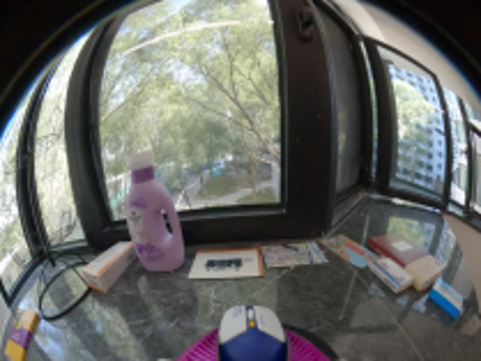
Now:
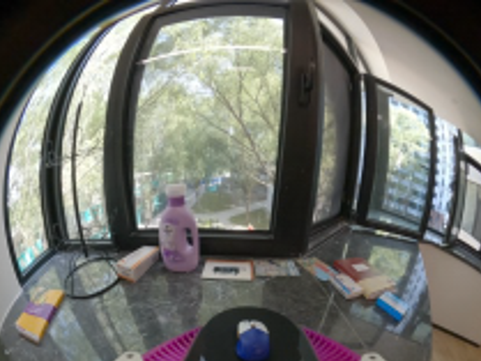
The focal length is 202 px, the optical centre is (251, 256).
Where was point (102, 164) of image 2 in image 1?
[66, 151]
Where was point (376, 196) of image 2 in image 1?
[394, 162]
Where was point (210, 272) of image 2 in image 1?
[202, 269]
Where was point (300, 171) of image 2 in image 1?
[314, 118]
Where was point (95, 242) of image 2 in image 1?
[72, 245]
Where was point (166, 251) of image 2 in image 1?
[139, 246]
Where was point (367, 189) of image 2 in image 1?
[385, 154]
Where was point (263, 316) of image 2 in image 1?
hidden
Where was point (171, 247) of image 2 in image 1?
[143, 239]
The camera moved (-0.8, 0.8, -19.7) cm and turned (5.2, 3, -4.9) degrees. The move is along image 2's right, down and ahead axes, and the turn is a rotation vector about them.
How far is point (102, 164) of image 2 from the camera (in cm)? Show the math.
In image 1: (66, 151)
Lens distortion: too large to triangulate
Depth by eye ≈ 53.8 cm
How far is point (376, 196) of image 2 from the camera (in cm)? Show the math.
In image 1: (394, 162)
Lens distortion: too large to triangulate
Depth by eye ≈ 109.7 cm
